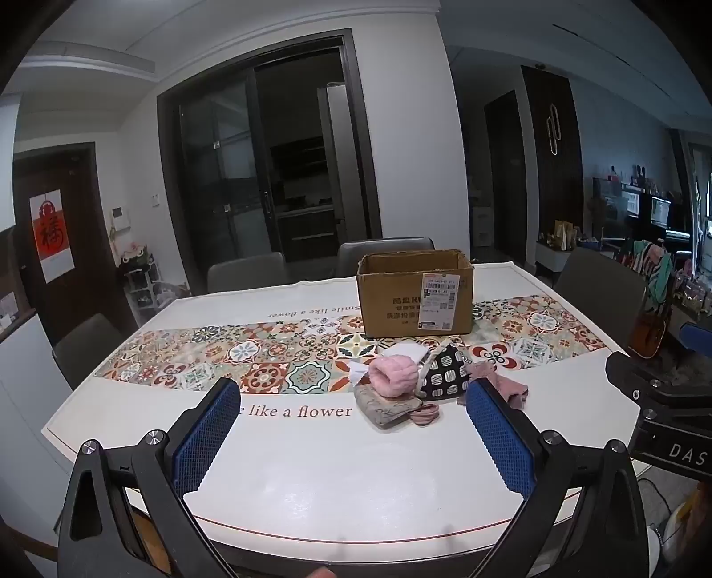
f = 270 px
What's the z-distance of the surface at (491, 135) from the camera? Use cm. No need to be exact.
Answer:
281
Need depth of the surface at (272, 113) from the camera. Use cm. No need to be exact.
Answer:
303
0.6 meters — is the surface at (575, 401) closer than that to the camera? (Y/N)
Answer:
Y
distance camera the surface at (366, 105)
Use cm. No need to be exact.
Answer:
134
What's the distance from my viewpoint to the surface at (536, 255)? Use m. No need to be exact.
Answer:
2.33
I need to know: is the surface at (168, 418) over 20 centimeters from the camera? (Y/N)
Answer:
Y
